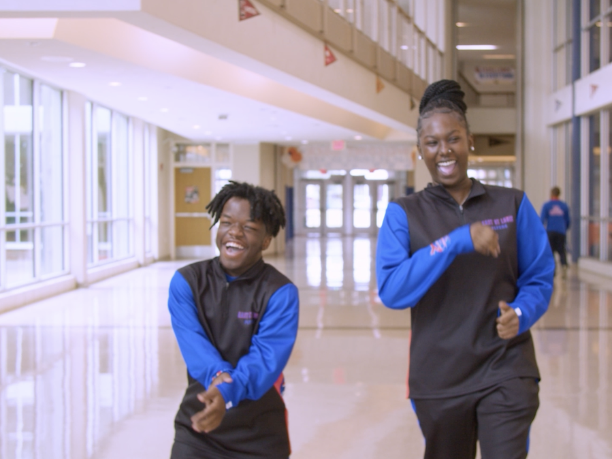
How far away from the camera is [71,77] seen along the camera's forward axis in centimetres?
978

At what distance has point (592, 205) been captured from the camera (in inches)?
611

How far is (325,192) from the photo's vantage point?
101ft

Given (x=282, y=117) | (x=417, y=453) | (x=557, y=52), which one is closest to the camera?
(x=417, y=453)

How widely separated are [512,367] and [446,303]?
271mm

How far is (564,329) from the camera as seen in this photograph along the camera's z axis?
306 inches

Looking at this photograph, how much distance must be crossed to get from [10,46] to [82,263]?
5217 millimetres

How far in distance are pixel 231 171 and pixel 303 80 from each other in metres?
10.3

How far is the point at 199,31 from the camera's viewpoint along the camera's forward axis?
21.3 ft

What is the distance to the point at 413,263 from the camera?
6.84 ft

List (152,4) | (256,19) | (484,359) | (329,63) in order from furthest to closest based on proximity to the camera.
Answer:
(329,63)
(256,19)
(152,4)
(484,359)

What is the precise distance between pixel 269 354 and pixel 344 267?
13365mm

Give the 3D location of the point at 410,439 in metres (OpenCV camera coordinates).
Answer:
(0.60, 1.20, 4.16)

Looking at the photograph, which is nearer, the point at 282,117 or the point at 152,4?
the point at 152,4

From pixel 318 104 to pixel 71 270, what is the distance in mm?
5335

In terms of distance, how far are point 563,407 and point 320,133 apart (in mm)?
12744

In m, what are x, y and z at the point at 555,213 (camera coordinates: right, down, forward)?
(4.40, -0.28, 12.79)

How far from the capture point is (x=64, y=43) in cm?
755

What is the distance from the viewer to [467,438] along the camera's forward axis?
2229 millimetres

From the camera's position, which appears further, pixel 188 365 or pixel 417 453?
pixel 417 453

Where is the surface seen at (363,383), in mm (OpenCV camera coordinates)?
(437, 1157, 5498)

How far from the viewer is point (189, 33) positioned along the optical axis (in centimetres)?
643
